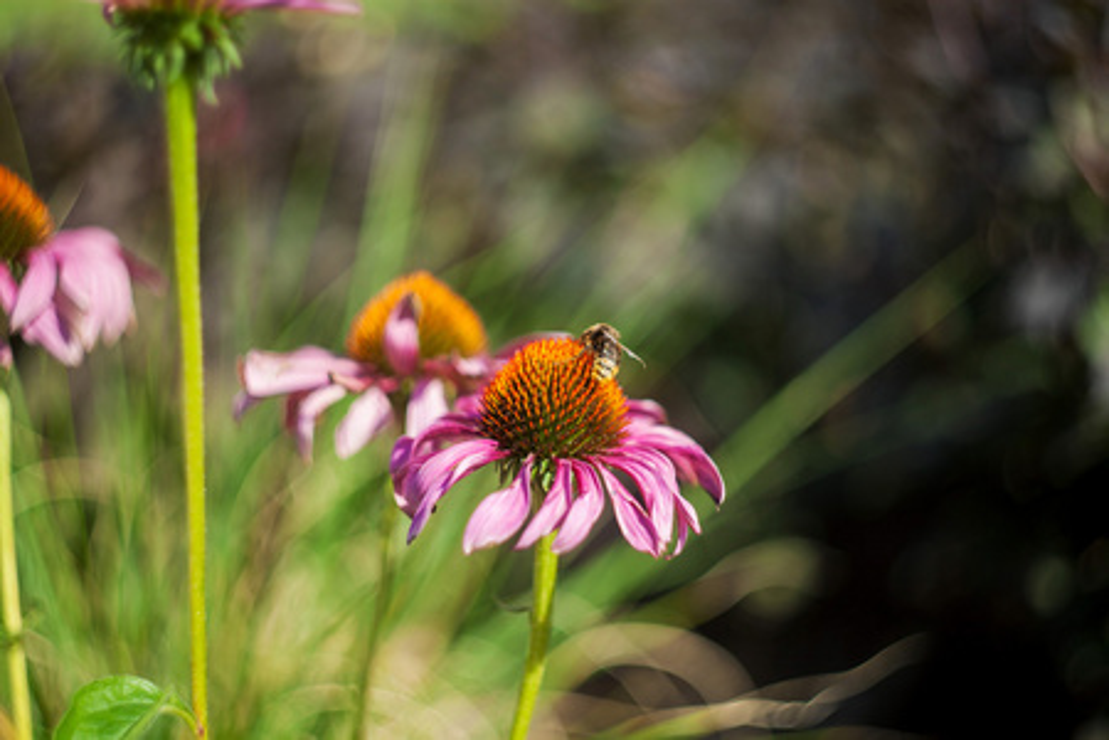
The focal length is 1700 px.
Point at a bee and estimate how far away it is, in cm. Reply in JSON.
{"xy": [605, 351], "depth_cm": 40.7}
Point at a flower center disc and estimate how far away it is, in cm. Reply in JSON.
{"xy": [553, 403], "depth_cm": 38.6}
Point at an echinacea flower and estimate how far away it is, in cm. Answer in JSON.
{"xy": [558, 457], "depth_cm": 38.9}
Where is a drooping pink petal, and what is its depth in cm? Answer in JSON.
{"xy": [292, 371], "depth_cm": 43.9}
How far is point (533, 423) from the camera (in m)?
0.388
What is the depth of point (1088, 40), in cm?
56.1
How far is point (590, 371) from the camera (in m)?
0.405
